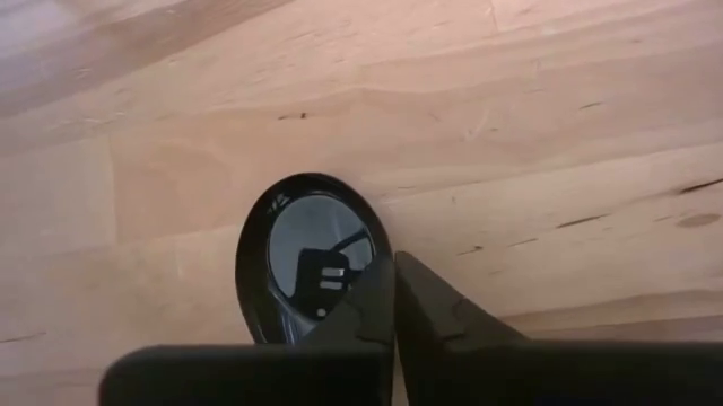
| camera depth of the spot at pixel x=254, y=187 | 131 mm. |
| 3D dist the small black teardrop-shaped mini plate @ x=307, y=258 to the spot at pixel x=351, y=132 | 45 mm. |
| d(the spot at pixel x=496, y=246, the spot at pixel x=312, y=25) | 98 mm. |
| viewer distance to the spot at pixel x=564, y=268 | 105 mm. |
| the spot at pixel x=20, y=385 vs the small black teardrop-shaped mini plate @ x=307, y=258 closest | The small black teardrop-shaped mini plate @ x=307, y=258. |
